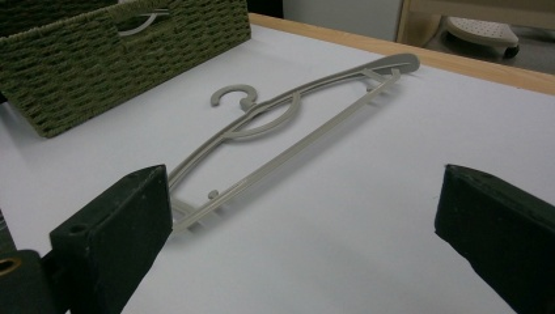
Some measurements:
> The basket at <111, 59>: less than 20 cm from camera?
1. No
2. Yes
1.
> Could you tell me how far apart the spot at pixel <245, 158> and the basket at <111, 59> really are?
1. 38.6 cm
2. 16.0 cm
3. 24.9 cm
3.
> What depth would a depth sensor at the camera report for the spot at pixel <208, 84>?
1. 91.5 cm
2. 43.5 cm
2.
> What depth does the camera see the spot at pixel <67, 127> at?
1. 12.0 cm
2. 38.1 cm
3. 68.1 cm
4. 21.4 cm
2.
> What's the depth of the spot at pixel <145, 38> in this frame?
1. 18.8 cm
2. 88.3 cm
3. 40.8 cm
3.
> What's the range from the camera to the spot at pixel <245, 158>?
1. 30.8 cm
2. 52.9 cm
1.
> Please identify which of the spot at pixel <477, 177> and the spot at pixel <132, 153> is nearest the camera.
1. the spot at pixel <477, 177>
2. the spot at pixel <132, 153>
1.
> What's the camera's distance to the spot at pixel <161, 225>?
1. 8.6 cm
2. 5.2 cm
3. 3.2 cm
1.
